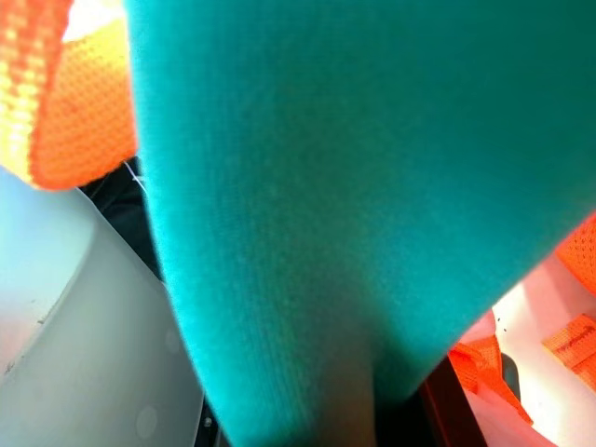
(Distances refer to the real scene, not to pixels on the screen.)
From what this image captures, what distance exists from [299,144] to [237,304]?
0.024 metres

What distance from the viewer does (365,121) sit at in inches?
2.06

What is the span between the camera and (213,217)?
4.6 centimetres

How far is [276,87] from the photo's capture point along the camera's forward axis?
0.048 m

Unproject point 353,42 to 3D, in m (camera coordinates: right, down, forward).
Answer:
(0.008, -0.024, 0.048)

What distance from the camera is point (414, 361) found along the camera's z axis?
0.204ft

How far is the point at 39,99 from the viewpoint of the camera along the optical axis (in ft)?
0.220

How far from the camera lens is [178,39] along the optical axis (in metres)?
0.041

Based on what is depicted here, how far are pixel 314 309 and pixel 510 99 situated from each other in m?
0.043

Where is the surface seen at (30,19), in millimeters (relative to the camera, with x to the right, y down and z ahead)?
(-47, -37, 66)

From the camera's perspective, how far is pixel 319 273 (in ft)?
0.179

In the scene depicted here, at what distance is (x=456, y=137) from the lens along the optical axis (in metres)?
0.055

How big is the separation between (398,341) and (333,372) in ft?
0.040

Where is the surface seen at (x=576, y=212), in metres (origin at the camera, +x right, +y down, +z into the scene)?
(0.047, -0.002, 0.060)

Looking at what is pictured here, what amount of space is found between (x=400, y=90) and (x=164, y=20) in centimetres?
3.2

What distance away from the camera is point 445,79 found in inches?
2.08

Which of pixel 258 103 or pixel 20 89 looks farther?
pixel 20 89
